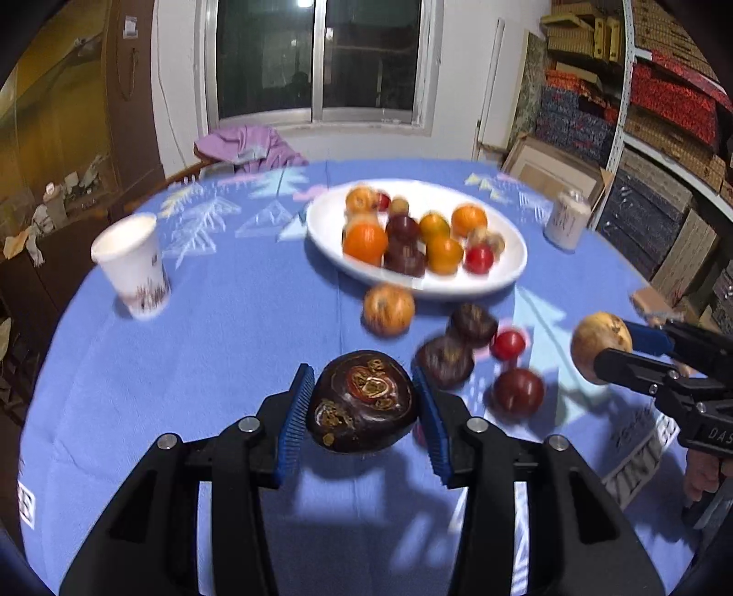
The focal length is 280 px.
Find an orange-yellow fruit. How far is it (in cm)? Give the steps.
Position in the image: (389, 309)
Opposite edges: (382, 337), (394, 286)
Apparent span = √((394 − 382)² + (337 − 286)²) = 52 px
True span ≈ 4.0 cm
Depth = focal length × true span ÷ apparent span = 280 × 4.0 ÷ 52 = 21.5 cm
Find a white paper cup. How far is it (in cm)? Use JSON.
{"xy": [132, 266], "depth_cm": 18.1}
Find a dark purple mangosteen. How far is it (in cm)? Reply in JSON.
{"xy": [362, 400], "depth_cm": 9.9}
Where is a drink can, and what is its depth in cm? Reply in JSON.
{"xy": [567, 219], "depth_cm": 33.3}
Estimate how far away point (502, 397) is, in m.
0.16
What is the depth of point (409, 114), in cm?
127.3
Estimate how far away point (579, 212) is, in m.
0.32
